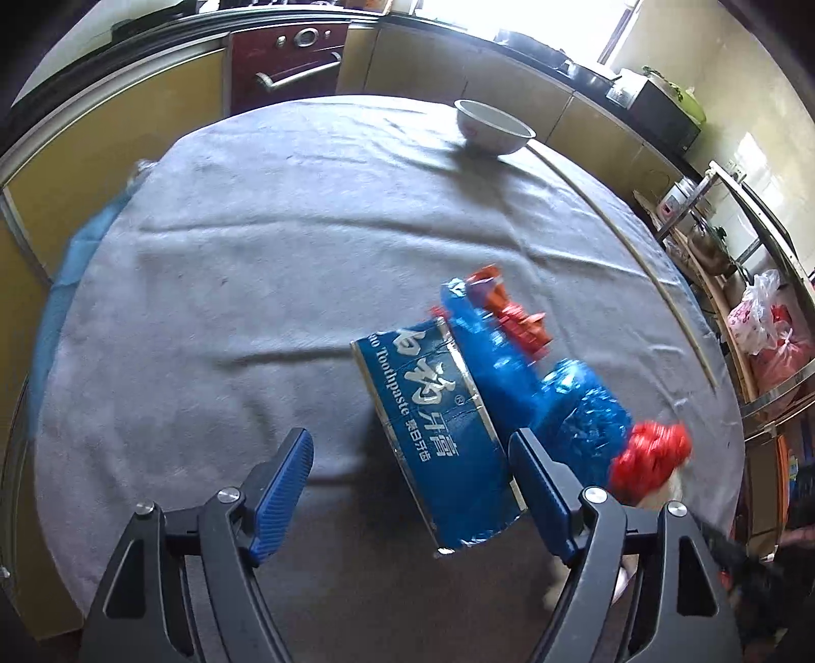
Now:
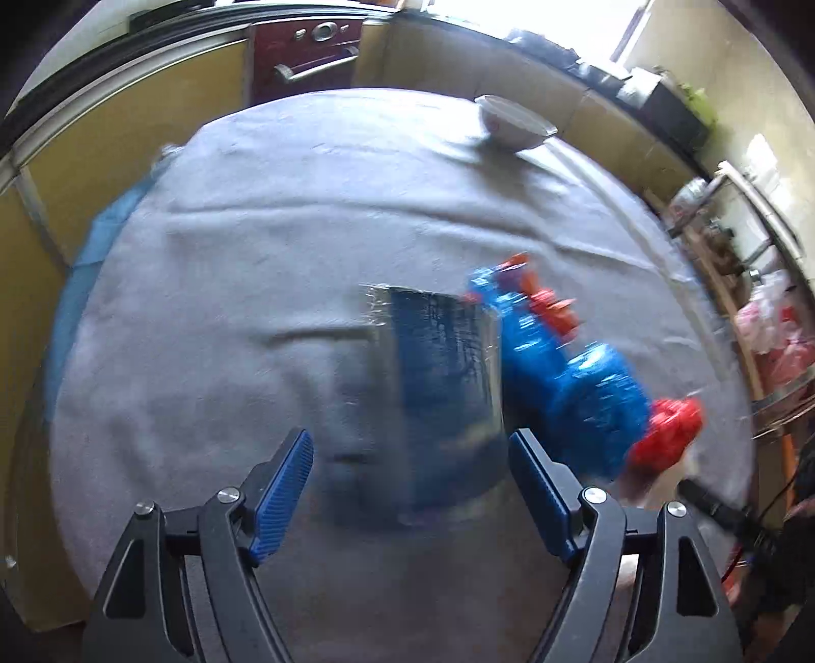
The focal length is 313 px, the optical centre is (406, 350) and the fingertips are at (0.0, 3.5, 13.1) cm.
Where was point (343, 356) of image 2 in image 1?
[303, 380]
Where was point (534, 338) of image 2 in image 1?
[505, 355]
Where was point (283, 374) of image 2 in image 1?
[245, 398]
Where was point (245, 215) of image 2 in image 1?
[212, 233]
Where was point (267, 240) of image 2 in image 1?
[233, 260]
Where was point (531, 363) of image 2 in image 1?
[504, 381]
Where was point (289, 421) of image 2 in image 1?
[249, 444]
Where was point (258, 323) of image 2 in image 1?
[221, 346]
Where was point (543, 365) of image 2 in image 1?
[517, 383]
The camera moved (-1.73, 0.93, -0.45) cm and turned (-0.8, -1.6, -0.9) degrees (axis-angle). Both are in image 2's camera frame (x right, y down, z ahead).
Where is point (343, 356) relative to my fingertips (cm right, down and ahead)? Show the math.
Match in image 1: (303, 380)
Lens distortion: too large to triangulate
Estimated depth ≈ 16.9 cm
Right of the camera = (x - centre x) × depth / focal length = (343 - 406) × 16.9 / 313 = -3.4 cm
Down from the camera = (y - centre y) × depth / focal length = (356 - 350) × 16.9 / 313 = 0.3 cm
From the fingertips = (right, down, depth) - fingertips = (-3.4, 0.3, 16.9) - (0.0, 3.5, 13.1) = (-3.4, -3.2, 3.8) cm
Would the fingertips close on that exact spot? no
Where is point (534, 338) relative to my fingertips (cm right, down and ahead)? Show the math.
Match in image 1: (505, 355)
Lens distortion: too large to triangulate
Estimated depth ≈ 16.0 cm
Right of the camera ≈ 6.9 cm
Down from the camera ≈ -0.7 cm
From the fingertips = (right, down, depth) - fingertips = (6.9, -0.7, 16.0) - (0.0, 3.5, 13.1) = (6.9, -4.2, 2.9) cm
Would the fingertips close on that exact spot? no
